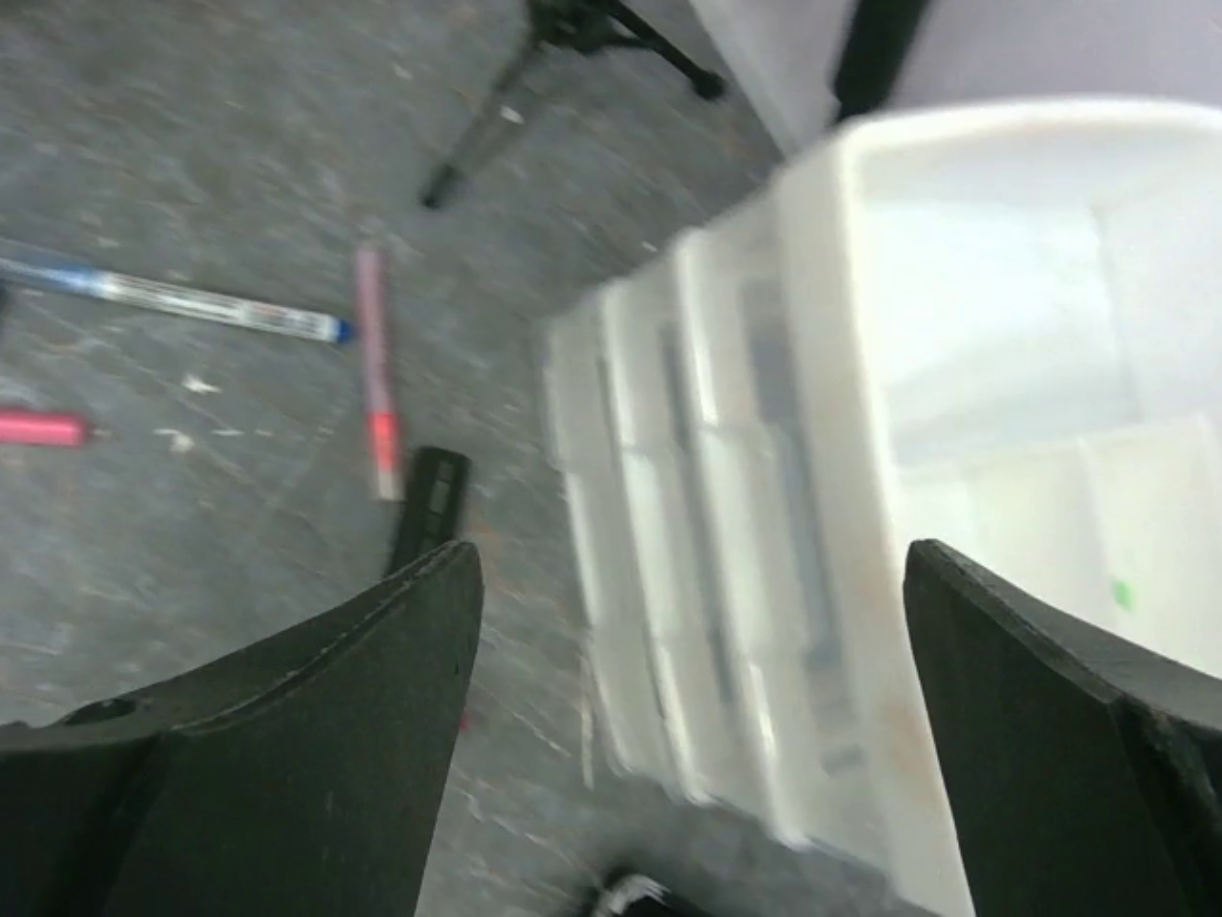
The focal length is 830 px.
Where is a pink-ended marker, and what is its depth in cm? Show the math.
Position in the image: (369, 258)
Opposite edges: (366, 245), (388, 500)
Apparent span = sqrt((388 - 366)**2 + (500 - 245)**2) = 256 px
True span ~ 11.8 cm
Depth = focal length * true span / apparent span = 830 * 11.8 / 256 = 38.3 cm
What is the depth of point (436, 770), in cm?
12.4
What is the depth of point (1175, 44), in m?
0.379
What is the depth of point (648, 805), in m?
0.425
